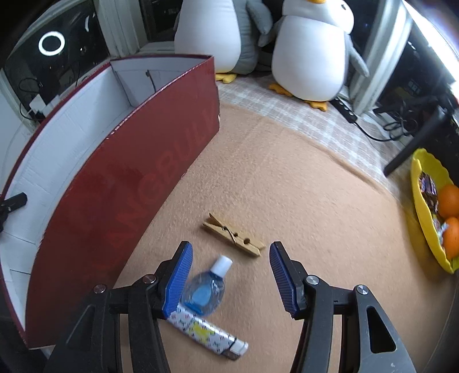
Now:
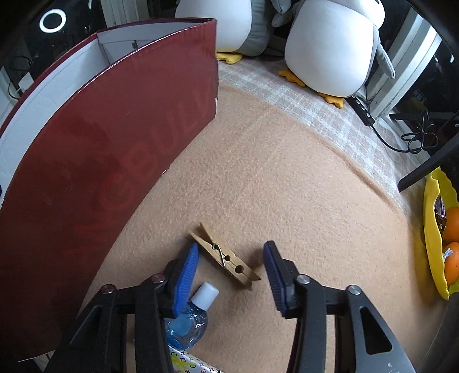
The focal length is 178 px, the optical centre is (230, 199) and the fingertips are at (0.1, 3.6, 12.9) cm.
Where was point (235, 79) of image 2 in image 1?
[232, 97]
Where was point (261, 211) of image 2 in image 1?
[261, 199]
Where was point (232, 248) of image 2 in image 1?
[240, 227]
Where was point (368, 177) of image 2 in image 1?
[352, 166]
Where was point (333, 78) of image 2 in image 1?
[314, 86]
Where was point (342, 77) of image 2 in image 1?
[321, 84]
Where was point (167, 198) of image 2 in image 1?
[187, 194]
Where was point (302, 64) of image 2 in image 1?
[287, 77]
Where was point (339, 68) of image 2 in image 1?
[318, 77]
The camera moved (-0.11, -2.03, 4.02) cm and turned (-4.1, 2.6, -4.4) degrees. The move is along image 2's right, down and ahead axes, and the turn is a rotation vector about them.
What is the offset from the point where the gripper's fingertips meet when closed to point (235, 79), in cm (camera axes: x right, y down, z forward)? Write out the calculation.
In image 1: (232, 97)
Lens distortion: too large to triangulate
Estimated depth ≈ 19.5 cm
Right of the camera ≈ 0.6 cm
Down from the camera ≈ -15.9 cm
From the fingertips = (right, down, depth) − fingertips = (0.6, -15.9, 19.5) − (0.1, 3.6, 12.9) = (0.5, -19.5, 6.6) cm
Between the fingers? no
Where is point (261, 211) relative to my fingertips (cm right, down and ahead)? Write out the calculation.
In image 1: (261, 199)
Lens distortion: small
Without the rotation = (261, 199) rotated by (4.1, -2.6, 4.4) degrees = (253, 188)
Disparity in y = 188 − 211 = -23 px
Pixels from centre = 188 − 199 = -11 px
Depth = (focal length × move down − pixels from centre × move ahead) / disparity = (178 × (-2.03) − (-11) × 4.02) / (-23) = (-361.34 − (-44.22)) / (-23) = -317.12 / (-23) = 13.8 cm
Right of the camera = (x − centre x) × depth / focal length = (261 − 230) × 13.8 / 178 = 2.4 cm
Down from the camera = (y − centre y) × depth / focal length = (211 − 199) × 13.8 / 178 = 0.9 cm
From the fingertips = (right, down, depth) − fingertips = (2.4, 0.9, 13.8) − (0.1, 3.6, 12.9) = (2.3, -2.7, 0.9) cm
Between the fingers? no
